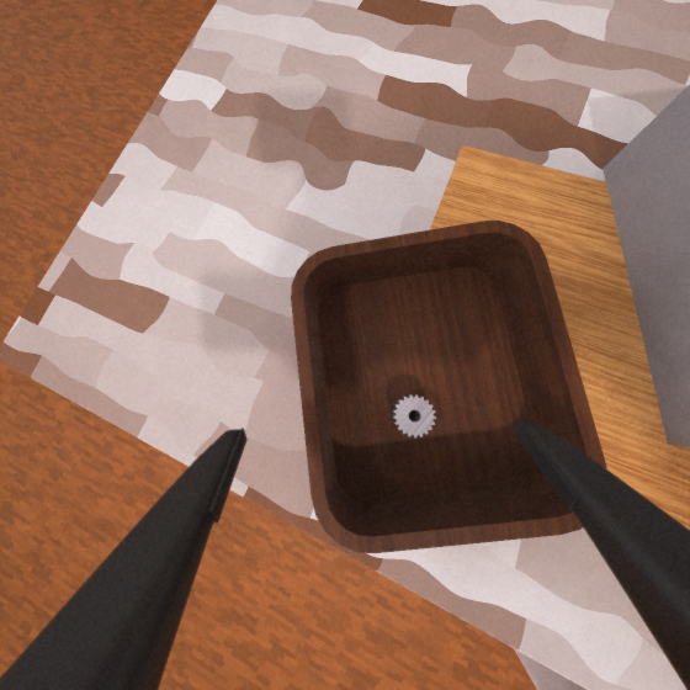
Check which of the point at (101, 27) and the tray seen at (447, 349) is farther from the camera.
When the point at (101, 27) and the tray seen at (447, 349) are compared by camera distance, the farther is the point at (101, 27).
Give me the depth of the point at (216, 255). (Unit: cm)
From the viewpoint of this photo, the point at (216, 255) is 21.6 cm away.
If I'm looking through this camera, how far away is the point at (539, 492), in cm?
The z-distance from the camera to the point at (539, 492) is 15.0 cm.
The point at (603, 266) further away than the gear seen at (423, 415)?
Yes.
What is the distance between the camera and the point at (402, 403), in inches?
The point at (402, 403) appears at a camera distance of 6.4 in.
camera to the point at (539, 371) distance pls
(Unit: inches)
The distance from the camera to the point at (539, 371) is 6.1 in.
